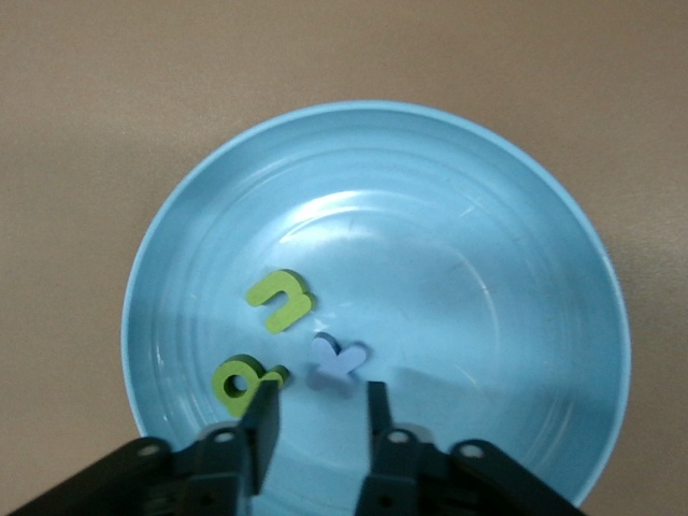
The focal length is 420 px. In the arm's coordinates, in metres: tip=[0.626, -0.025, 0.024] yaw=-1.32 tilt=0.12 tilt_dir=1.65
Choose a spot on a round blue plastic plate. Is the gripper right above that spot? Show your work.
Round blue plastic plate: pixel (443, 253)
Spot straight below the gripper: (330, 396)
Offset right in the image ≈ 0.049 m
Offset up in the image ≈ 0.064 m
Image right, in the arm's axes = (cos(yaw), sin(yaw)) = (cos(-1.32), sin(-1.32)) = (0.248, -0.969)
Image up, in the arm's axes = (-sin(yaw), cos(yaw)) = (0.969, 0.248)
Move = offset right × image right + offset up × image up = 0.049 × (0.248, -0.969) + 0.064 × (0.969, 0.248) = (0.074, -0.032) m
Target = tip + move = (0.626, -0.025) + (0.074, -0.032) = (0.700, -0.057) m
Length of the move = √(0.074² + (-0.032)²) = 0.081 m
Lined up (within 0.02 m)? 0.081 ≥ 0.02, so no
